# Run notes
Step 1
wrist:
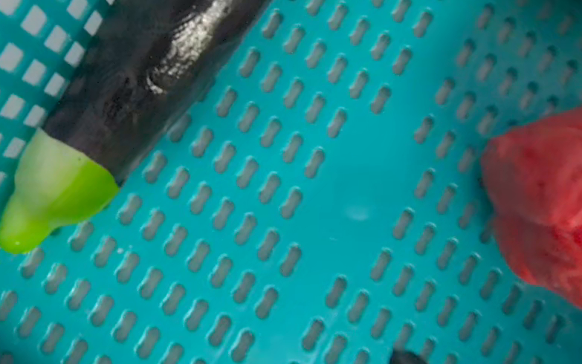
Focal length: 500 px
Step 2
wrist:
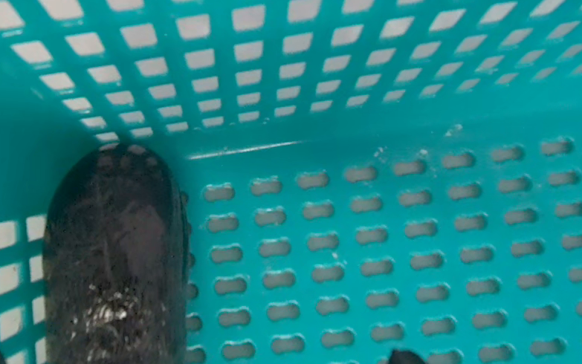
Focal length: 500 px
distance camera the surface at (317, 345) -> Around 167 millimetres.
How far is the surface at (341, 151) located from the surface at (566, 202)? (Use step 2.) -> Around 70 millimetres.
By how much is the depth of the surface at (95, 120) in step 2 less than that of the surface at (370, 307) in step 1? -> 60 millimetres.
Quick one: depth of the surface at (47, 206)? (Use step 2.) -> Around 134 millimetres.
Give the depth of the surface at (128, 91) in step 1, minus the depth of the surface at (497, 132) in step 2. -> -40 millimetres.
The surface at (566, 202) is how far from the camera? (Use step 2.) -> Around 176 millimetres.
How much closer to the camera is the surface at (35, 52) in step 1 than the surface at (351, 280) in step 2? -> 49 millimetres.
